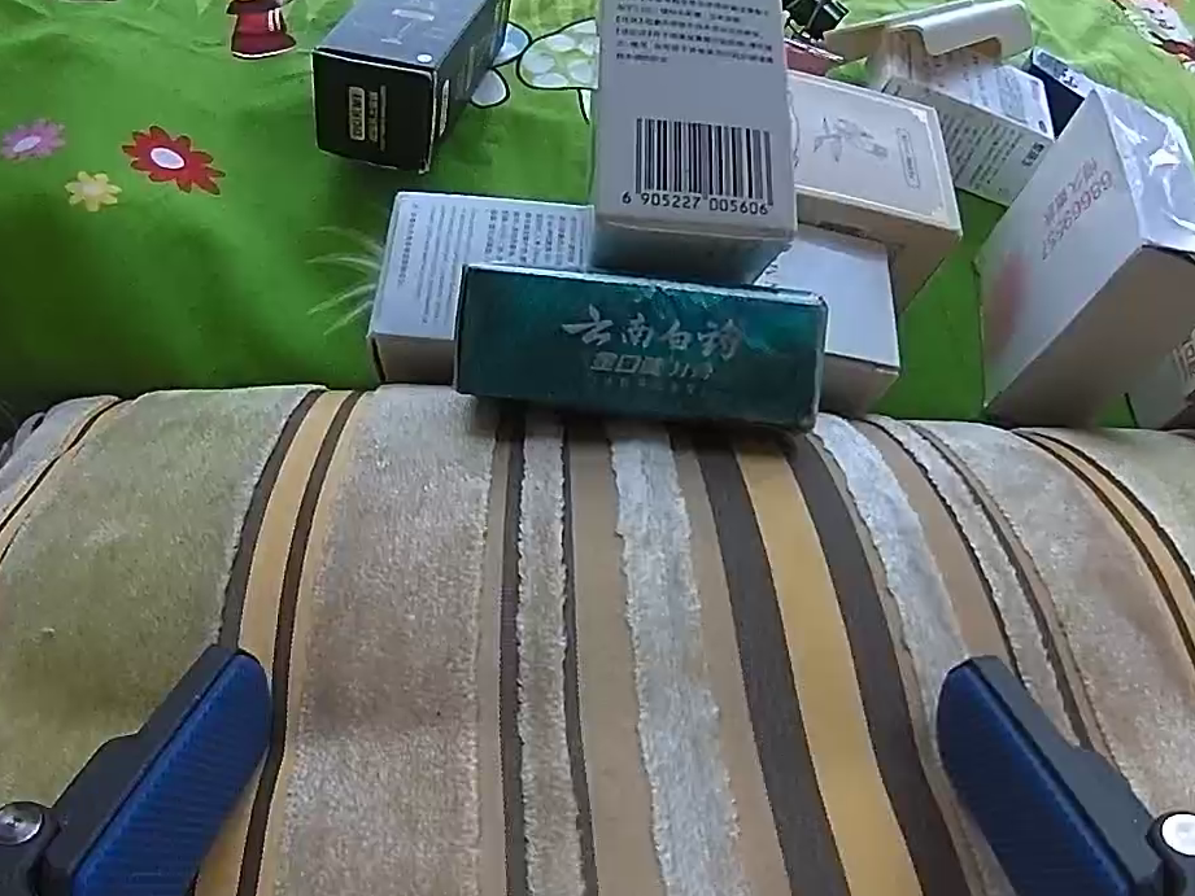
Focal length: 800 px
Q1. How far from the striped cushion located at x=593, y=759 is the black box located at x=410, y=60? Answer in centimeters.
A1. 18.7 centimeters

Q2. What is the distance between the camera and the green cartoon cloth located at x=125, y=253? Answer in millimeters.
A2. 201 millimeters

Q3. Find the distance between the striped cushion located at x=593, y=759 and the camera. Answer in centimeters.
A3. 10.3 centimeters

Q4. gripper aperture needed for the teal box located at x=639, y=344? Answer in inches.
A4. 1.0 inches

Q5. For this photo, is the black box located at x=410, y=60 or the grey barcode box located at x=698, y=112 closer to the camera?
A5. the grey barcode box

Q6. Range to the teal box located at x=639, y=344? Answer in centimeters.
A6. 14.9 centimeters

